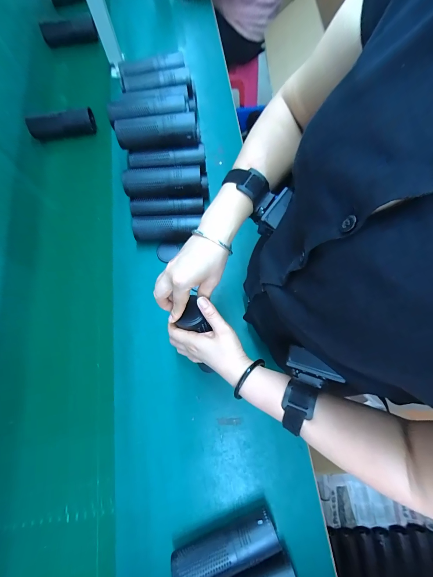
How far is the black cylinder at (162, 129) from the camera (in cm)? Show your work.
Edge pixels: (116, 136), (198, 128)
Actual span ≈ 17.1 cm
Apparent span = √((198 − 116)² + (136 − 128)²) = 82 px
Focal length ≈ 260 px
Distance from the camera = focal length × actual span ÷ apparent span = 260 × 17.1 ÷ 82 = 54.2 cm
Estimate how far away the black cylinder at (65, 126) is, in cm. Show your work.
Edge pixels: (28, 130), (94, 120)
Actual span ≈ 18.4 cm
Apparent span = √((94 − 28)² + (130 − 120)²) = 67 px
Distance from the camera = focal length × actual span ÷ apparent span = 260 × 18.4 ÷ 67 = 71.4 cm
